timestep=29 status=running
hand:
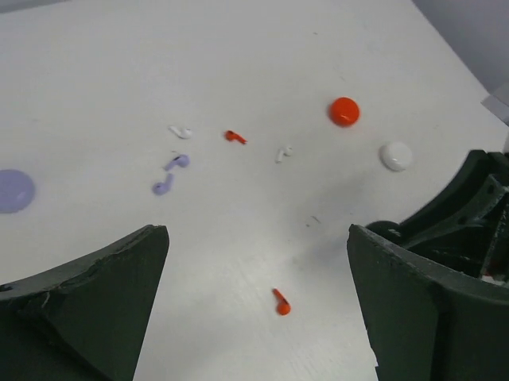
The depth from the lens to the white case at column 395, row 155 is forty-nine centimetres.
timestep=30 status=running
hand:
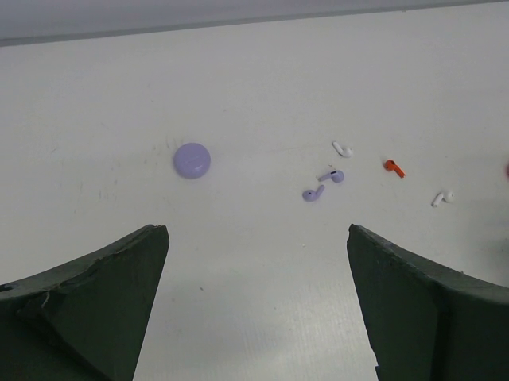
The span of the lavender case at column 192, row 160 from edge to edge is five centimetres.
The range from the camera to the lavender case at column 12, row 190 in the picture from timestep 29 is thirty-four centimetres.
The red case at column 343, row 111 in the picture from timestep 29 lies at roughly forty-nine centimetres from the camera.
